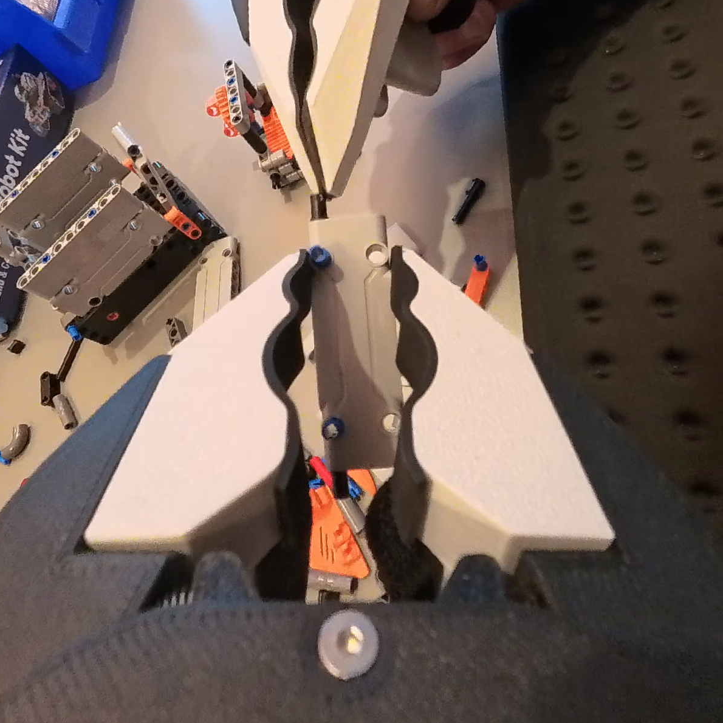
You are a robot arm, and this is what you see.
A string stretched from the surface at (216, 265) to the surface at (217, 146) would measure 0.10 m.
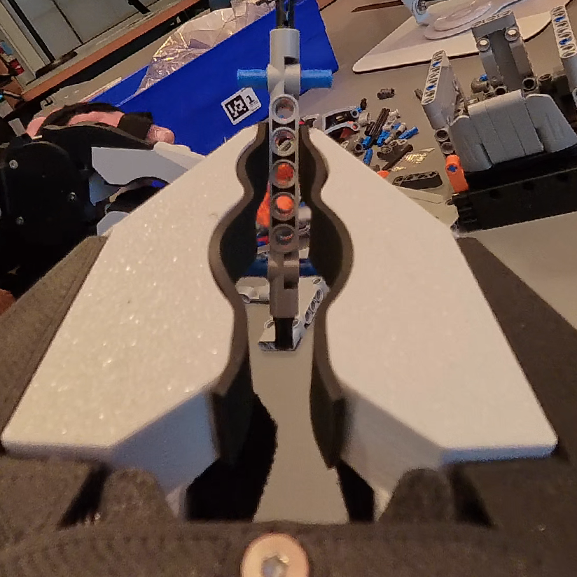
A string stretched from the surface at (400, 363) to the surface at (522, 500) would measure 0.02 m.
